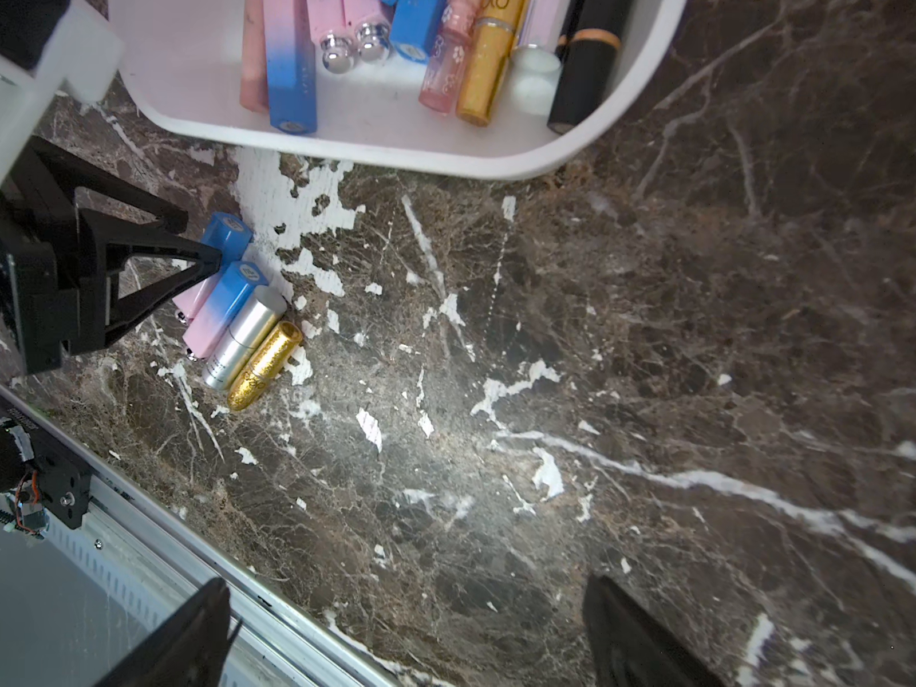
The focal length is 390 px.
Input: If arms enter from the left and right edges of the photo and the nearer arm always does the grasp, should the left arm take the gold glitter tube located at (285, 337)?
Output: yes
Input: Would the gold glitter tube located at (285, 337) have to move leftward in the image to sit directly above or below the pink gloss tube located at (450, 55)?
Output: no
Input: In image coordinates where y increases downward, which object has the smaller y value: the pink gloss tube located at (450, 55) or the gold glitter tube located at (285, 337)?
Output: the pink gloss tube
